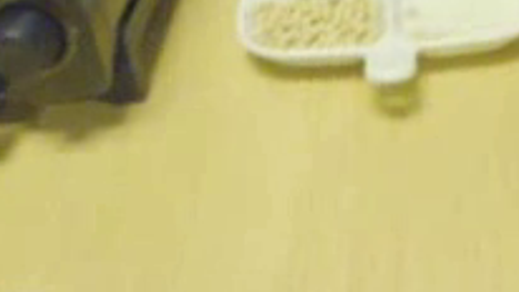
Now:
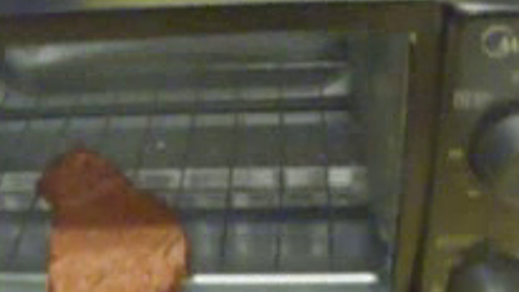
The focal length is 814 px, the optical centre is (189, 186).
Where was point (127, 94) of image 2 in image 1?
out of view
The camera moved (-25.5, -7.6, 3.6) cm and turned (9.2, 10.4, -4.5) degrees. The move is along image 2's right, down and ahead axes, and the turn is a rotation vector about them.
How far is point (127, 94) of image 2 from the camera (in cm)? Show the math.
Same point in image 1: out of view, so can't triangulate
Depth ≈ 50.7 cm
